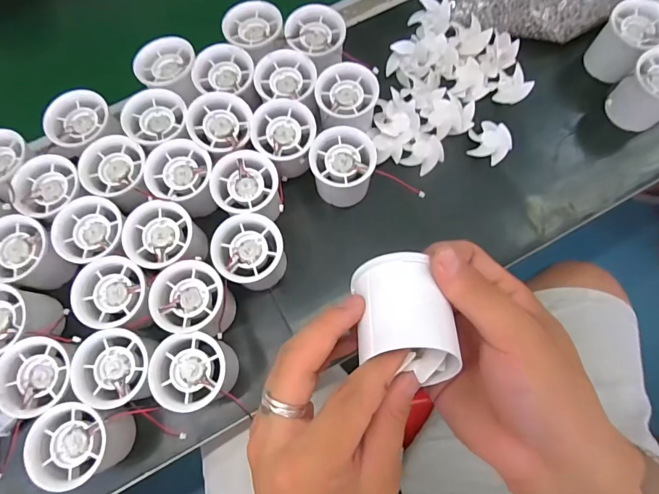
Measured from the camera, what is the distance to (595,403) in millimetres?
204

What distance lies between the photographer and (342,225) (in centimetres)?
45.5

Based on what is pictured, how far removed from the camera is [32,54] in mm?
976

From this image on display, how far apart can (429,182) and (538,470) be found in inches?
11.29

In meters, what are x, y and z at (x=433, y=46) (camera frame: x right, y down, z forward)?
(0.103, -0.199, 0.409)

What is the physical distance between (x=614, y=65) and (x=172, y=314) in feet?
1.540

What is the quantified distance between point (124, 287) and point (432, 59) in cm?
35.5

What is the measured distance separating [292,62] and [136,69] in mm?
144

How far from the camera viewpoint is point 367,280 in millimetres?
221

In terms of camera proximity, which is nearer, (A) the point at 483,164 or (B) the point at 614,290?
(A) the point at 483,164

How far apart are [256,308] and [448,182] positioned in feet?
0.751

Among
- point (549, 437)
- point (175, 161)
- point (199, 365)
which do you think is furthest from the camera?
point (175, 161)

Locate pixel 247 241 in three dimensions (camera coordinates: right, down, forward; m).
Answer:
(-0.068, -0.005, 0.343)

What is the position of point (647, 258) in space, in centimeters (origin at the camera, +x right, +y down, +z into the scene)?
(94.1, 3.5, 122.3)

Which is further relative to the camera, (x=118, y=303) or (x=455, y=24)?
(x=455, y=24)

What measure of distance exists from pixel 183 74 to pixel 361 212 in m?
0.219

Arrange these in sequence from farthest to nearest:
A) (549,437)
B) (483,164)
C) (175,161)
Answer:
(483,164) → (175,161) → (549,437)

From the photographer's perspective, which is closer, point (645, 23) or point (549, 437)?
point (549, 437)

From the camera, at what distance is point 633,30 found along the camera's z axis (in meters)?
0.391

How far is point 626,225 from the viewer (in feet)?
3.973

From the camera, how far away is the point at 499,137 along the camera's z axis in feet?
1.296

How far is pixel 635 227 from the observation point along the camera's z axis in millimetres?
1204

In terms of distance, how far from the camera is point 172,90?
37.0 centimetres
